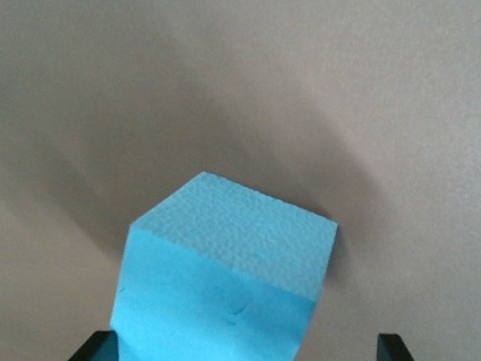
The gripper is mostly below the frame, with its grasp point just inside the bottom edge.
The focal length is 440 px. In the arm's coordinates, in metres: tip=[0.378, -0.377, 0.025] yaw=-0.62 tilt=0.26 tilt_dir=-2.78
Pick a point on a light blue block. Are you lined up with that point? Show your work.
Light blue block: pixel (225, 261)
Spot straight below the gripper: (248, 356)
Offset right in the image ≈ 0.001 m
Offset up in the image ≈ 0.051 m
Image right, in the arm's axes = (cos(yaw), sin(yaw)) = (cos(-0.62), sin(-0.62)) = (0.814, -0.581)
Image up, in the arm's axes = (-sin(yaw), cos(yaw)) = (0.581, 0.814)
Move = offset right × image right + offset up × image up = 0.001 × (0.814, -0.581) + 0.051 × (0.581, 0.814) = (0.030, 0.041) m
Goal = tip + move = (0.378, -0.377) + (0.030, 0.041) = (0.408, -0.336) m
Length of the move = √(0.030² + 0.041²) = 0.051 m
Lined up (within 0.02 m)? 0.051 ≥ 0.02, so no
